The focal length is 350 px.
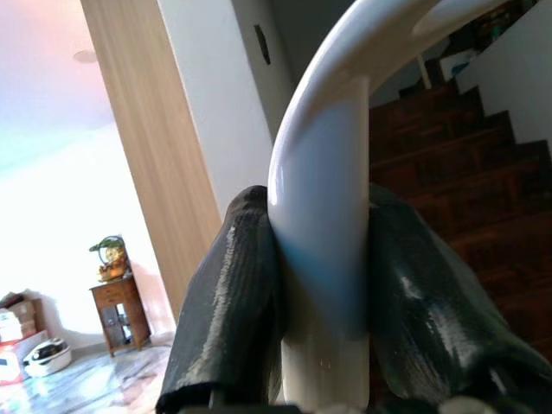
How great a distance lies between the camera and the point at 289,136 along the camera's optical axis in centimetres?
6.4

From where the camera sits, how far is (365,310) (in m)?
0.073

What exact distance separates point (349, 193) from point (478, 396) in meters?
0.057

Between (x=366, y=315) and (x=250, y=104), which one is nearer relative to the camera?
(x=366, y=315)

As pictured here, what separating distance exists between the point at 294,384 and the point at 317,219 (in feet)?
0.138

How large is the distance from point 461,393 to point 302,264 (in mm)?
49

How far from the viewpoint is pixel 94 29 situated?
107.6cm

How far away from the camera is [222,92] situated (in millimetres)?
671

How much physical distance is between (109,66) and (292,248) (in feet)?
4.007

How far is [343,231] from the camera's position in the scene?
0.067 meters

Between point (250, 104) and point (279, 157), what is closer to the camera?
point (279, 157)

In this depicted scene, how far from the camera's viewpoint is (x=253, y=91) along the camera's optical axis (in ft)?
2.150

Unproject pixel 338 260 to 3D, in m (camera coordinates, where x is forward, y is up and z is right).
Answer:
(0.068, -0.010, 0.012)

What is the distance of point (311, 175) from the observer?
2.53 inches

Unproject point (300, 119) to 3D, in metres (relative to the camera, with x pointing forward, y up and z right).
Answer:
(0.062, 0.016, 0.004)

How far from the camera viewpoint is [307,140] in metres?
0.063

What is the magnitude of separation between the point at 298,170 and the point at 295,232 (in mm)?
12

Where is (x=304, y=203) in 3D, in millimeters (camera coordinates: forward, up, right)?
(66, 1, 5)

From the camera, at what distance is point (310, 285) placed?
7.1 cm
